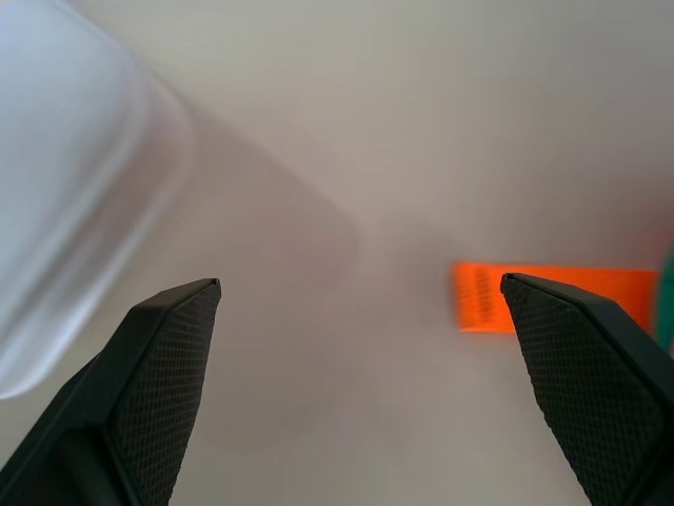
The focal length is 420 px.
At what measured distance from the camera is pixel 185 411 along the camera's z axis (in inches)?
3.05

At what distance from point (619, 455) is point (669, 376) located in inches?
0.57

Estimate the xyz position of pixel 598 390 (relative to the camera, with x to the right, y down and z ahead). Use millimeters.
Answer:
(43, 22, 66)

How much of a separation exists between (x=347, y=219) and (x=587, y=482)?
0.101 metres

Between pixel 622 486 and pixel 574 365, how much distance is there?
0.061 feet

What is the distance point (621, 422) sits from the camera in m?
0.061

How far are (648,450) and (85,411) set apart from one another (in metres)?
0.077

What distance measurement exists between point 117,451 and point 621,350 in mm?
74

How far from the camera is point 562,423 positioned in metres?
0.076

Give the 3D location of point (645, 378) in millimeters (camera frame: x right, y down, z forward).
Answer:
(44, 18, 57)

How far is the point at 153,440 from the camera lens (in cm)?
6.5

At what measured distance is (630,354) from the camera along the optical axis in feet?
0.198

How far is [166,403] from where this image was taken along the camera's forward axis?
69 millimetres

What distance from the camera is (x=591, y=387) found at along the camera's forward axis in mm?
68

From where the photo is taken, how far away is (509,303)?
0.327ft

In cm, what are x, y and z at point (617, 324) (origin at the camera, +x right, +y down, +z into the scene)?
(4.6, 1.2, 6.6)

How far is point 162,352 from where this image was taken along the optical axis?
6.7 cm
